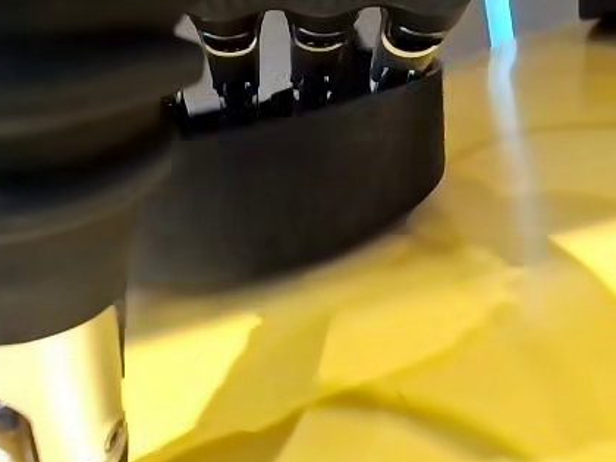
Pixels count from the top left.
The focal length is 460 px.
- the spot at pixel (x=587, y=459) camera depth: 8.9 cm
- measured distance the spot at pixel (x=116, y=239) to the spot at pixel (x=319, y=118): 9.5 cm
- the spot at pixel (x=116, y=239) depth from viewpoint: 6.8 cm
- d(the spot at pixel (x=286, y=421), the spot at pixel (x=308, y=211)): 6.8 cm
- distance camera to the spot at pixel (x=319, y=118): 15.0 cm
- range to the spot at pixel (x=308, y=211): 15.4 cm
